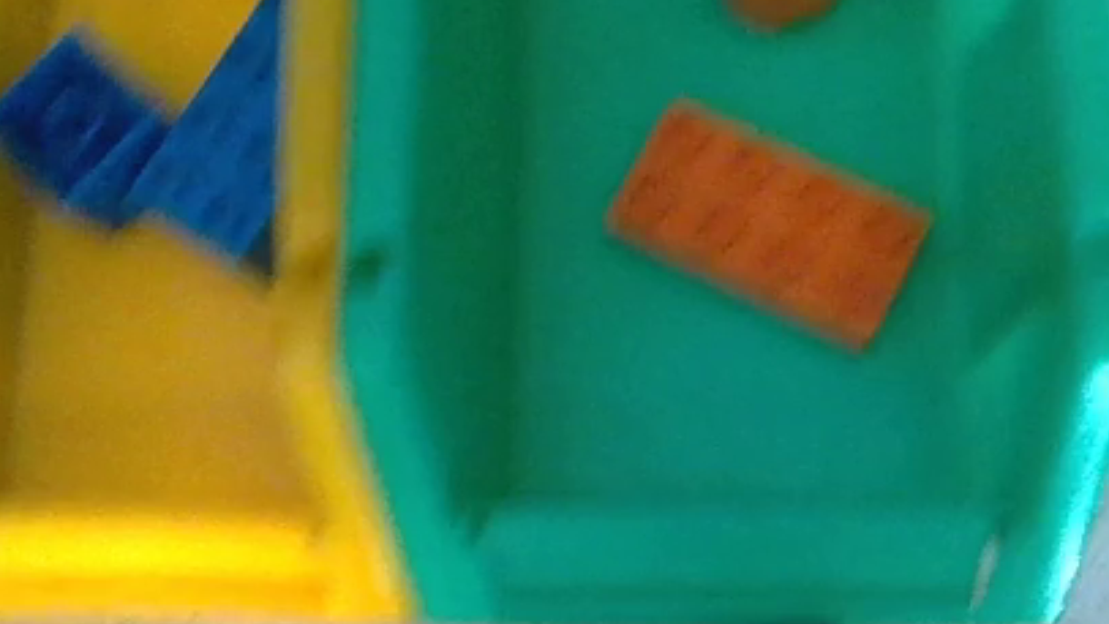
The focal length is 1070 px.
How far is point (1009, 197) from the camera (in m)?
0.19
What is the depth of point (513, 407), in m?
0.23
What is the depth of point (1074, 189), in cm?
15.8
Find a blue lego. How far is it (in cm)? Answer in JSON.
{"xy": [80, 132], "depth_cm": 23.9}
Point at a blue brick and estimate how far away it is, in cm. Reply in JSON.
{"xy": [205, 181], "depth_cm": 23.4}
